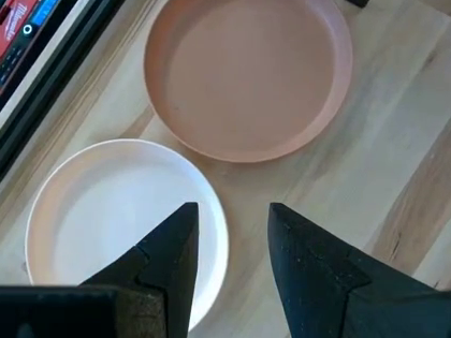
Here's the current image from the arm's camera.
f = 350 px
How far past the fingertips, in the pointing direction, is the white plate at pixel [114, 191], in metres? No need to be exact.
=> 0.21 m.
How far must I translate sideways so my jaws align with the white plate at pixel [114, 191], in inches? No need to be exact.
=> 4 in to the left.
